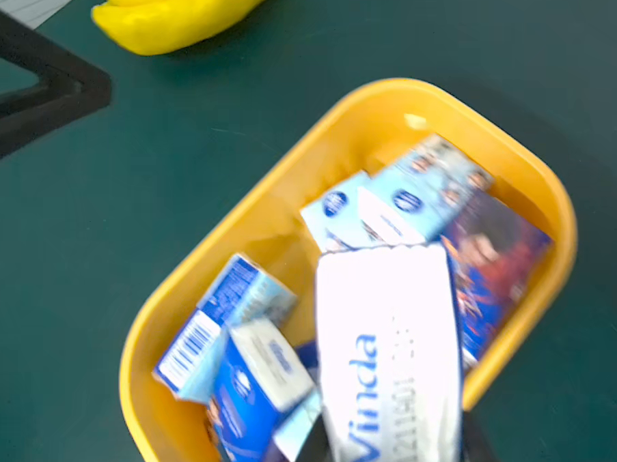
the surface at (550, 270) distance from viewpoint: 24 cm
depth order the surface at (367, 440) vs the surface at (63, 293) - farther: The surface at (63, 293)
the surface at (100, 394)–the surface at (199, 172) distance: 17 cm
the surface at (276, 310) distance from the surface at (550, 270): 17 cm
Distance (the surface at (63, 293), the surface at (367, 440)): 38 cm
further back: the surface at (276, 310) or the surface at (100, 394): The surface at (100, 394)
